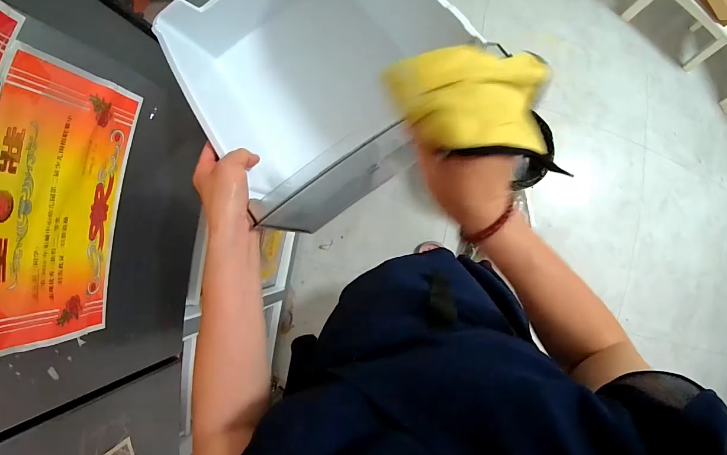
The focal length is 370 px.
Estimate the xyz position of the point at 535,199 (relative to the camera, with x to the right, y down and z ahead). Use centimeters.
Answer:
(65.5, -12.1, 129.4)

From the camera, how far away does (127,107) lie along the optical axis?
0.354m

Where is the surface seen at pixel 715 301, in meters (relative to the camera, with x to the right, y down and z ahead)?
(1.735, 0.299, 1.137)

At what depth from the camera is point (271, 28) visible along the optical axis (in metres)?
0.542

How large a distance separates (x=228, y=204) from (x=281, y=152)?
0.257m

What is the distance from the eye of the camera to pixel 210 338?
0.316 m

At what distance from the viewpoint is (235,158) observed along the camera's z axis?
1.153 feet

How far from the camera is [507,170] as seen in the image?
0.308 meters

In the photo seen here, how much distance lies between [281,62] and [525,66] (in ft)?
1.301

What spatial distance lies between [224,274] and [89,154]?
214 millimetres

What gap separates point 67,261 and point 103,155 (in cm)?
12.4

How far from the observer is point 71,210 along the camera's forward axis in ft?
0.982

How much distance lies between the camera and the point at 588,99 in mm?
1342

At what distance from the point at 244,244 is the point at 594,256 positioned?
1.423 meters

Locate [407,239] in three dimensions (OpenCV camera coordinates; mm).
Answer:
(191, 51, 1599)

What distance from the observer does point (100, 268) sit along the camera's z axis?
0.357 meters

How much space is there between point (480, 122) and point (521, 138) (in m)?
0.056

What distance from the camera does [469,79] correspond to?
0.912ft
